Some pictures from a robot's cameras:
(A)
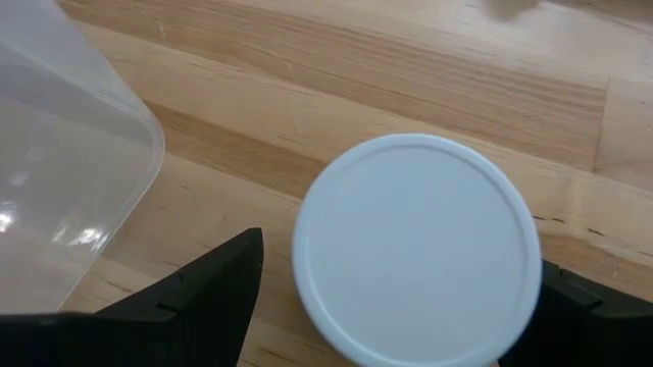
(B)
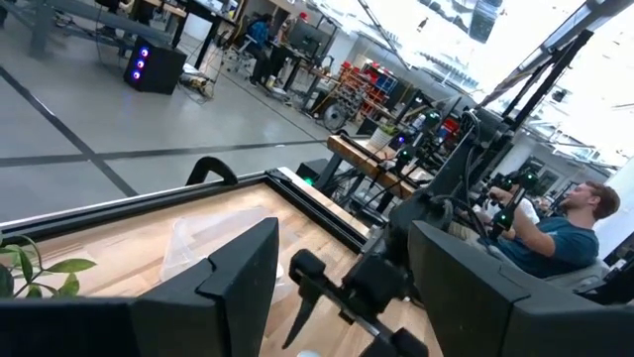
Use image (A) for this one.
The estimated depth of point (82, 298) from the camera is 11.5cm.
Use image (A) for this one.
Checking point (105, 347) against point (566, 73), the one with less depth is point (105, 347).
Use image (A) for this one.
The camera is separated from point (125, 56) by 14.3cm.
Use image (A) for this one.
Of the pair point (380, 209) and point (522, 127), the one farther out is point (522, 127).
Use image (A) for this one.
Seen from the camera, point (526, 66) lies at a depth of 13.0cm.
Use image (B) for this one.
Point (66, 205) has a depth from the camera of 163.3cm.
